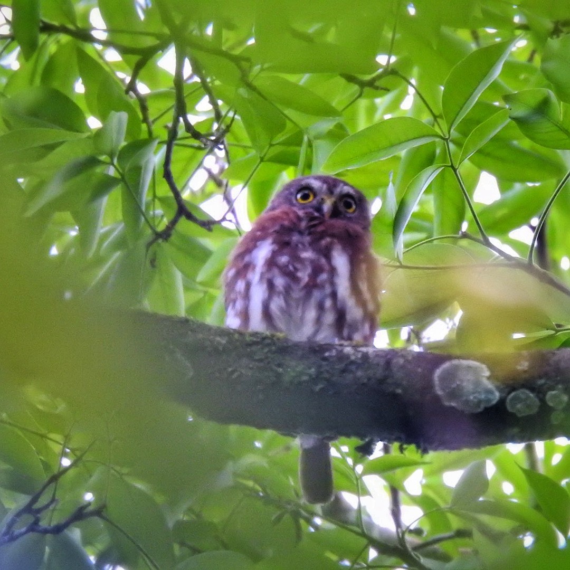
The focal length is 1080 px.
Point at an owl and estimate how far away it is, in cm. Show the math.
Position in the image: (308, 285)
Edges: (308, 178), (308, 501)
Span in the image = 501 - 178 = 323 px
Actual span ≈ 18.3 cm
Distance from the camera = focal length · actual span / span in the image = 1080 · 18.3 / 323 = 61.2 cm
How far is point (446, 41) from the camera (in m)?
0.484
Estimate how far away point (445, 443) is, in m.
0.449
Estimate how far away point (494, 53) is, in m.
0.417
